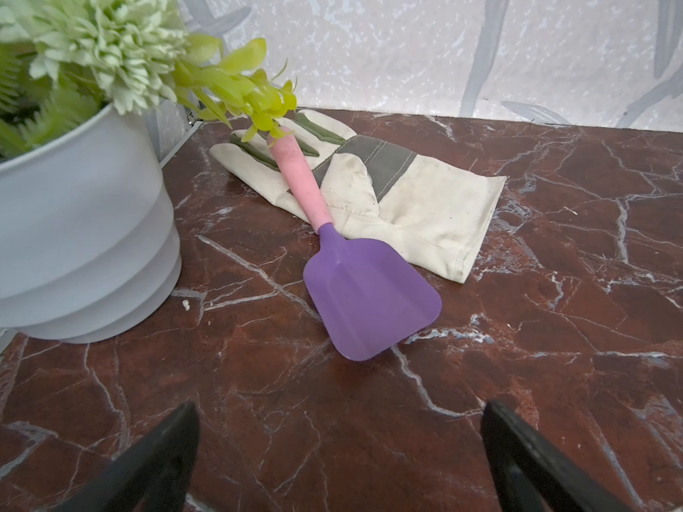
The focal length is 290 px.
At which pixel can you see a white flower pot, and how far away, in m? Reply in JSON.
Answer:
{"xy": [48, 231], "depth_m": 0.114}

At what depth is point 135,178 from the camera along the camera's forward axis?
0.142 metres

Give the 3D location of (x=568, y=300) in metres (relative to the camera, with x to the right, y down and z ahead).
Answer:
(0.158, 0.029, 0.201)

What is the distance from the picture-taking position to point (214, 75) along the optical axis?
0.473 ft

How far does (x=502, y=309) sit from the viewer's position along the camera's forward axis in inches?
7.72

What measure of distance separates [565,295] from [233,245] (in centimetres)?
24.8

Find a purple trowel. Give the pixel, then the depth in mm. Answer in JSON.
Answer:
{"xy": [369, 297], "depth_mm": 183}

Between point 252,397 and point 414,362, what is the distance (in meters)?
0.095

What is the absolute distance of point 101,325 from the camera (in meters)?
0.165

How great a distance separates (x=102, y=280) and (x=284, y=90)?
0.144 m

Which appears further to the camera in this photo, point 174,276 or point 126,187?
point 174,276

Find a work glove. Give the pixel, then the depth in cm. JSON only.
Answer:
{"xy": [412, 208], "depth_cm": 25.0}

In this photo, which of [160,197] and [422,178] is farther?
[422,178]

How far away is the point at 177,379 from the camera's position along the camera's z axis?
167 millimetres

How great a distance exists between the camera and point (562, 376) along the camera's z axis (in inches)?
6.65

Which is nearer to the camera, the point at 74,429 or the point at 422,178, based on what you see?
the point at 74,429

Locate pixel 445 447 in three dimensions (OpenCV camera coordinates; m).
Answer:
(0.053, 0.091, 0.147)

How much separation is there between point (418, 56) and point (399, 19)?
4.5cm

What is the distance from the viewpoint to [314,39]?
363 mm

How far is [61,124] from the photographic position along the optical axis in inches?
4.51
